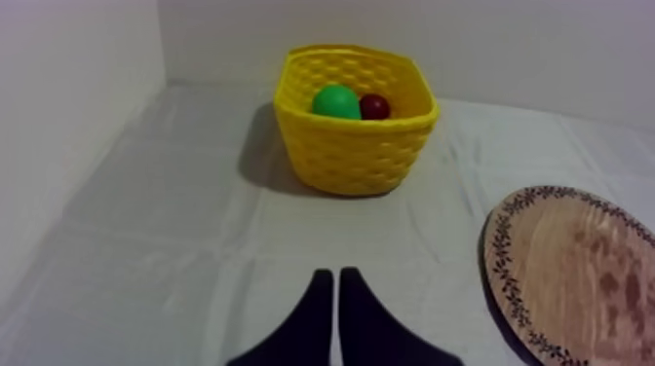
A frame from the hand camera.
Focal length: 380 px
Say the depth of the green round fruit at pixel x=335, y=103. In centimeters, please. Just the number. 51
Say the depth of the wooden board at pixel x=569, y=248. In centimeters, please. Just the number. 38
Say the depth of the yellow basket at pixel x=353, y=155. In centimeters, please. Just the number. 40
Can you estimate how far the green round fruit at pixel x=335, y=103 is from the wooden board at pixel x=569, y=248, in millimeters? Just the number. 359
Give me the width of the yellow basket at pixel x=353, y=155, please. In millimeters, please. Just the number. 170
